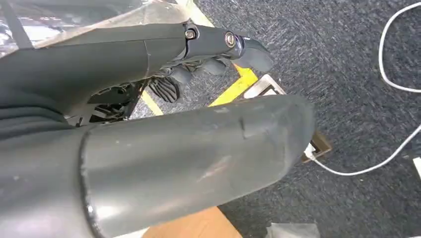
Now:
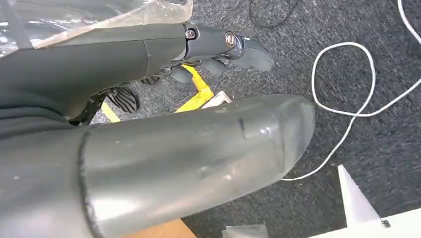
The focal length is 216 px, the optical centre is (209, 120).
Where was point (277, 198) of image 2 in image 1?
[331, 195]
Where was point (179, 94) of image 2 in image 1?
[220, 80]
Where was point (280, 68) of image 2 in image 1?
[336, 42]
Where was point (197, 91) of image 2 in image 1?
[240, 76]
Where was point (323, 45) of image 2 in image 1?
[397, 7]
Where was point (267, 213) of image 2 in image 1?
[319, 211]
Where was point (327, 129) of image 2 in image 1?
[400, 113]
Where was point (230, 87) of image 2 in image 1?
[276, 69]
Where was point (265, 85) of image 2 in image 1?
[318, 64]
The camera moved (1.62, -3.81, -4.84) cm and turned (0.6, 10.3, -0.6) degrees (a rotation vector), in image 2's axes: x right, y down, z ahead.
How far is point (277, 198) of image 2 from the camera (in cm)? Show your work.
In image 1: (331, 195)
Lens distortion: small
Corrected for the turn = (331, 195) rotated by (-0.6, -10.3, 0.6) degrees = (284, 193)
Disparity in x = 284 - 277 = 7 px, too small to triangulate
Estimated depth ~ 92.9 cm
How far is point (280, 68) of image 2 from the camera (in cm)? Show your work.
In image 1: (336, 42)
Lens distortion: small
Corrected for the turn = (336, 42) rotated by (-0.6, -10.3, 0.6) degrees = (289, 52)
Disparity in y = 52 - 68 = -16 px
Pixels from centre = 52 - 120 = -68 px
Depth = (focal length * move down - pixels from centre * move ahead) / disparity = (216 * (-3.81) - (-68) * (-4.84)) / (-16) = (-822.96 - 329.12) / (-16) = -1152.08 / (-16) = 72.0 cm
